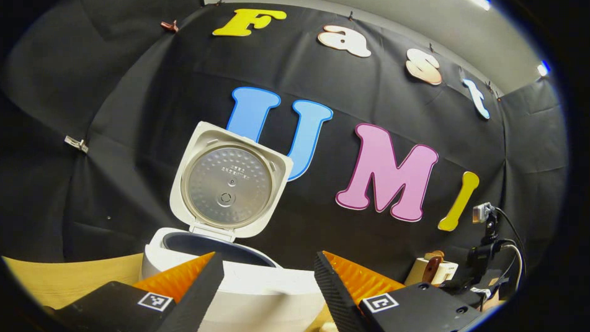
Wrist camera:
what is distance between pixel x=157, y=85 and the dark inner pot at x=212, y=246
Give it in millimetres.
716 mm
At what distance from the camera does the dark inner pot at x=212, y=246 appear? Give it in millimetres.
342 mm
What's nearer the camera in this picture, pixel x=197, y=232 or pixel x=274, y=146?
Pixel x=197, y=232
